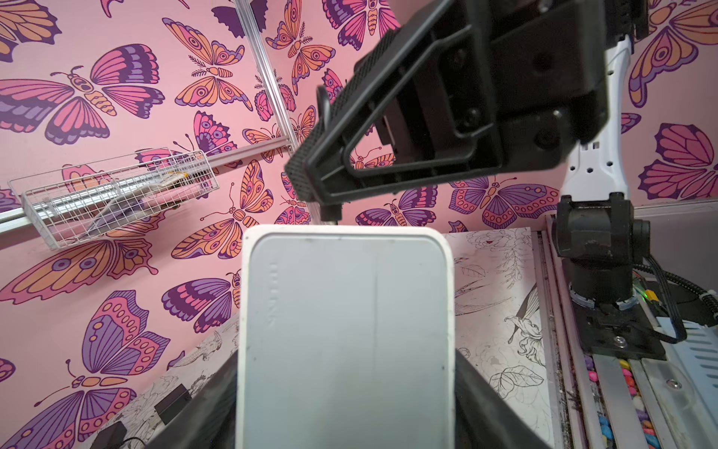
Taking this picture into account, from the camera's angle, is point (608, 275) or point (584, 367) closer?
point (584, 367)

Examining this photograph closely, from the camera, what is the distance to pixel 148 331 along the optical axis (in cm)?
57.7

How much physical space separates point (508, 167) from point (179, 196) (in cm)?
56.3

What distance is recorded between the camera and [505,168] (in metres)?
0.105

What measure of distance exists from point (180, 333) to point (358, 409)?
28.28 inches

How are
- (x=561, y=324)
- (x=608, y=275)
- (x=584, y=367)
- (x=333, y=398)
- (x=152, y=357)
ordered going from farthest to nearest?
(x=152, y=357)
(x=561, y=324)
(x=608, y=275)
(x=584, y=367)
(x=333, y=398)

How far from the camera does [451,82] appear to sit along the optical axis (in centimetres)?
9.7

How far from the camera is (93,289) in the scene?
51.7 centimetres

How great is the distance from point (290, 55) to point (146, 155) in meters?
0.528

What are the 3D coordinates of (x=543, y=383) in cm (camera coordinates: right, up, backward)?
(24.0, -18.4, -30.3)

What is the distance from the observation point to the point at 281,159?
94.4 centimetres

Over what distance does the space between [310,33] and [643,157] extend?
0.865 meters

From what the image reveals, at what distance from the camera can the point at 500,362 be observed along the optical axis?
0.342m

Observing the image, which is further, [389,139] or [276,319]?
[389,139]

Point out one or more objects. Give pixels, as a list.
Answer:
- plug (331, 212)

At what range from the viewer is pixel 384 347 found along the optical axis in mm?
76

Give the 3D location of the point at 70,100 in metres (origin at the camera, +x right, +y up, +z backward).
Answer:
(-0.576, 0.235, -0.529)

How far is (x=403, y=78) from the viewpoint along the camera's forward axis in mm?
87
